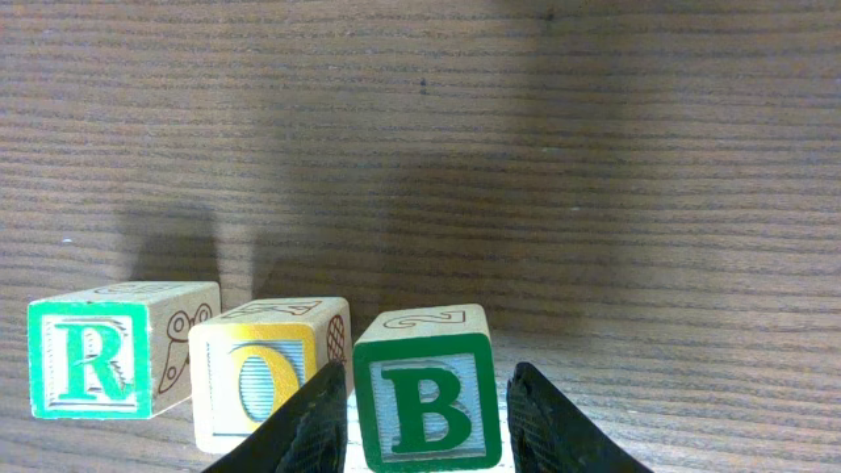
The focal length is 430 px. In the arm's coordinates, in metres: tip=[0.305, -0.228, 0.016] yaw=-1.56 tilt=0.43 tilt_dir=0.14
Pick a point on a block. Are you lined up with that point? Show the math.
Block: pixel (427, 406)
Spot straight below the gripper: (420, 387)
Gap right in the image: about 0.002 m
Gap up in the image: about 0.000 m
Image right, in the arm's axes = (cos(yaw), sin(yaw)) = (cos(-1.56), sin(-1.56)) = (0.011, -1.000)
Image up, in the arm's axes = (-sin(yaw), cos(yaw)) = (1.000, 0.011)
Move = gap right * image right + gap up * image up = 0.002 * (0.011, -1.000) + 0.000 * (1.000, 0.011) = (0.000, -0.002) m
Target = tip + move = (0.305, -0.228) + (0.000, -0.002) = (0.305, -0.230) m
Length of the move = sqrt(0.000^2 + (-0.002)^2) = 0.002 m
Lined up (within 0.02 m)? 0.002 < 0.02, so yes
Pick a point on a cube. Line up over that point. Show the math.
Cube: pixel (260, 348)
Spot straight below the gripper: (420, 387)
Gap right in the image: about -0.035 m
Gap up in the image: about 0.008 m
Image right, in the arm's axes = (cos(yaw), sin(yaw)) = (cos(-1.56), sin(-1.56)) = (0.011, -1.000)
Image up, in the arm's axes = (-sin(yaw), cos(yaw)) = (1.000, 0.011)
Move = gap right * image right + gap up * image up = -0.035 * (0.011, -1.000) + 0.008 * (1.000, 0.011) = (0.008, 0.035) m
Target = tip + move = (0.305, -0.228) + (0.008, 0.035) = (0.313, -0.193) m
Length of the move = sqrt(0.008^2 + 0.035^2) = 0.036 m
Lined up already (within 0.02 m)? 0.036 >= 0.02, so no
